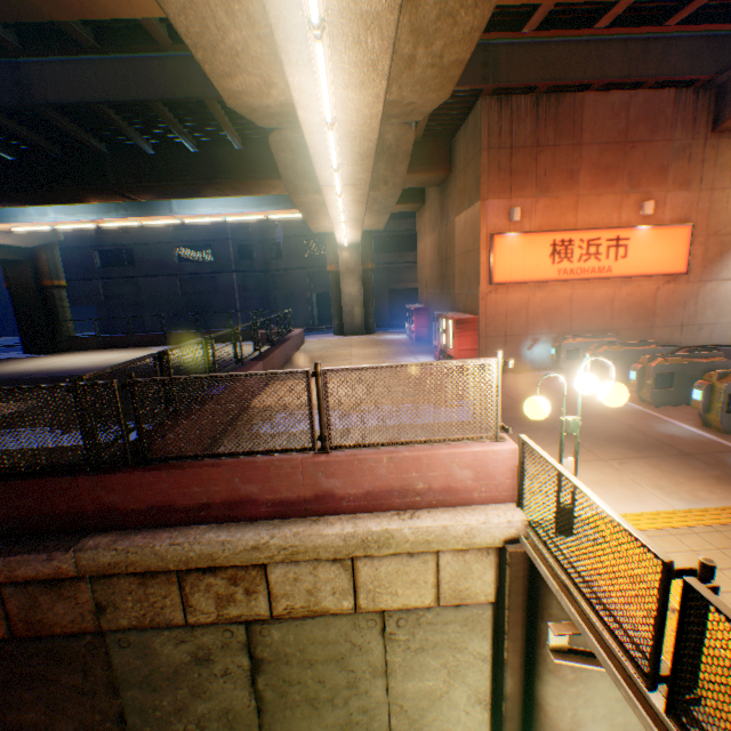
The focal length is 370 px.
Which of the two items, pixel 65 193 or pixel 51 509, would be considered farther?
pixel 65 193

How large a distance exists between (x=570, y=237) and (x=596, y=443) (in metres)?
7.96

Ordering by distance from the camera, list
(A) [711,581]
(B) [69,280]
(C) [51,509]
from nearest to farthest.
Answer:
1. (A) [711,581]
2. (C) [51,509]
3. (B) [69,280]

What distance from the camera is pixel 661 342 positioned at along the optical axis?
13.1m

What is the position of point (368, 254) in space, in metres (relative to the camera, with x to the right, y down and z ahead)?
(0.20, -7.71, 25.30)

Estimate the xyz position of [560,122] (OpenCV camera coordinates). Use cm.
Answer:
(616, -768, 1156)

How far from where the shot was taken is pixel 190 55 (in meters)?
10.9

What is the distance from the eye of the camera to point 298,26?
4250mm

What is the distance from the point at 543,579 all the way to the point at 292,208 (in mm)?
20199

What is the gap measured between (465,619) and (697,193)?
1503cm

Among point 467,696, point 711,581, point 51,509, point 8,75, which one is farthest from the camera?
point 8,75

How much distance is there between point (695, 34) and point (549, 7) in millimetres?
7187

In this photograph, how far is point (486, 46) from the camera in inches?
438

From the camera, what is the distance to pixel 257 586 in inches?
202

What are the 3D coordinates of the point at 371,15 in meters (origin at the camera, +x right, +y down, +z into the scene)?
(0.07, -3.96, 4.13)

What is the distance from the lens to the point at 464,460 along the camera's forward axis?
5.09 meters

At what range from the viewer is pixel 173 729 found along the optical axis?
565cm

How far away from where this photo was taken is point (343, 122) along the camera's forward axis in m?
6.73

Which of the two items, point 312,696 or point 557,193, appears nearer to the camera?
point 312,696

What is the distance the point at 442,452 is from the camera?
505 centimetres

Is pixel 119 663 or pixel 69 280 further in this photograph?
pixel 69 280

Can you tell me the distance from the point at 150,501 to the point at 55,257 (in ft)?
95.1

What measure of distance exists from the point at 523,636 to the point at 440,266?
1534cm
